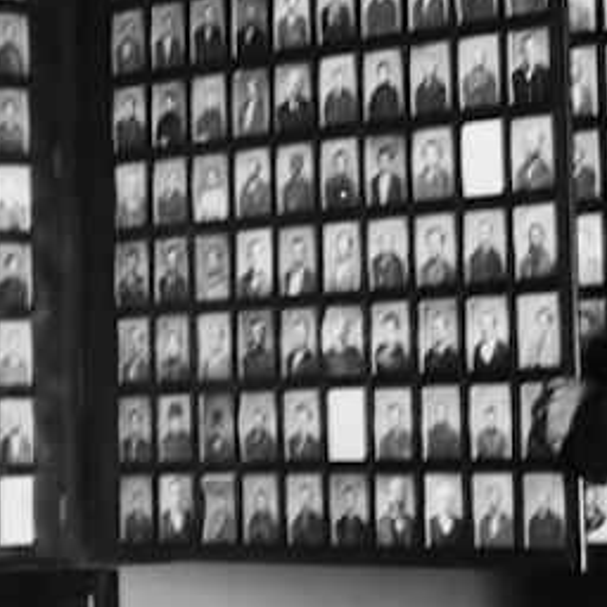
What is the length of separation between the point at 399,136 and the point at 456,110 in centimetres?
7

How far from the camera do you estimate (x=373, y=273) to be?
2227 millimetres

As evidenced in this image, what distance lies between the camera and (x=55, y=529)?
2.29 metres

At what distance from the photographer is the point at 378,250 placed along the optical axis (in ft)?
7.31

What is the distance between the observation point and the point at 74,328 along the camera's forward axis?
7.57 feet

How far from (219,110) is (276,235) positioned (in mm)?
163

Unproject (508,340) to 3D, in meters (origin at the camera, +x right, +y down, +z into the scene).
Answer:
(0.22, 0.04, 2.17)

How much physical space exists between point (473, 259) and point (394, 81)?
0.22 m

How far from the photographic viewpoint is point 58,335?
2.29 meters

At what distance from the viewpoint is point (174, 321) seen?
2298mm

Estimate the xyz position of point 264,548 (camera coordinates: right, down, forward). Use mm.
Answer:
(-45, 279, 2285)

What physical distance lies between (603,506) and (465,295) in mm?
347

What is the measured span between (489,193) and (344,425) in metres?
0.31

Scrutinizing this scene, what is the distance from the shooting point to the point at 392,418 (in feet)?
7.30

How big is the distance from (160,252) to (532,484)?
1.64 feet

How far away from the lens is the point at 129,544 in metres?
2.33

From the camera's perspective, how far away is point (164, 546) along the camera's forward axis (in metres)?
2.32

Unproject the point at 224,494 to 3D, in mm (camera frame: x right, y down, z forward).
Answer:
(-92, 220, 2308)
